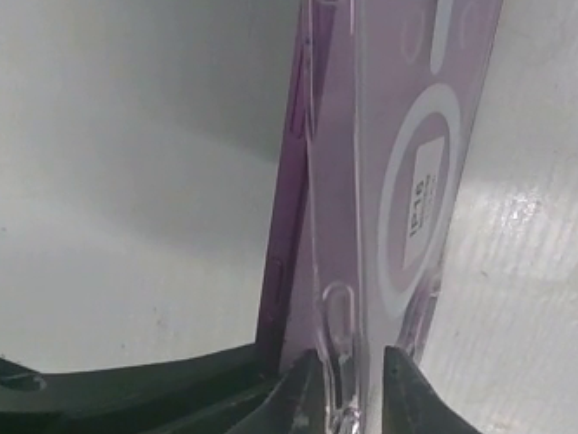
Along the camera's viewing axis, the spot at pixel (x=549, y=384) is 20.9 centimeters out.
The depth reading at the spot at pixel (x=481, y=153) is 18.9 centimeters.
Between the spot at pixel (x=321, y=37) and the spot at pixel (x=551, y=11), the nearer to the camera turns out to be the spot at pixel (x=321, y=37).
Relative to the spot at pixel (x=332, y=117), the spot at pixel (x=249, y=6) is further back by 4.7 centimeters.
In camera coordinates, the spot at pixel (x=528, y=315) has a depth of 20.3 centimeters.
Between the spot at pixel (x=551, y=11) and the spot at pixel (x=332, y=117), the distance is 6.9 centimeters.
